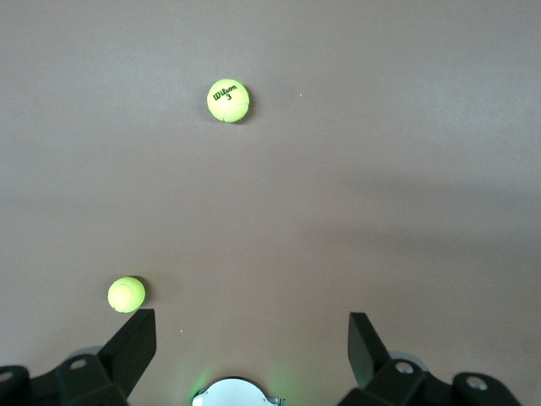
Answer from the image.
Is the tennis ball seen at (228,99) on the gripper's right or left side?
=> left
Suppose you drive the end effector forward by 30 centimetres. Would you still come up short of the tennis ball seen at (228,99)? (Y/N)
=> Y
